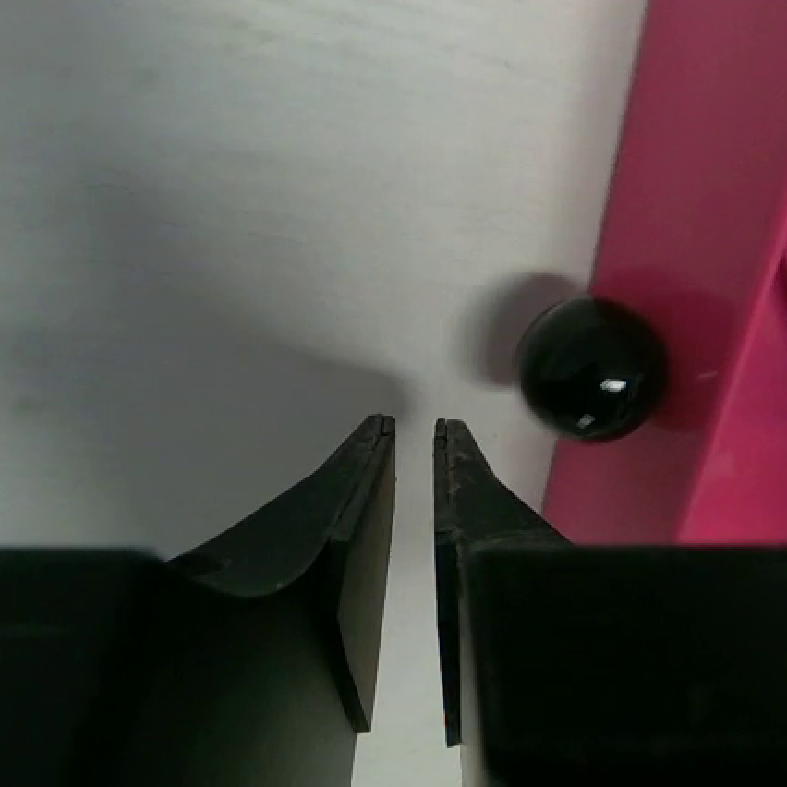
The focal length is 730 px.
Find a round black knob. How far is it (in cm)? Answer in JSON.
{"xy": [592, 363], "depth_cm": 14.3}
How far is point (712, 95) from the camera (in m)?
0.13
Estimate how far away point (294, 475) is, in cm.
16.2
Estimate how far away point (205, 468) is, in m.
0.15
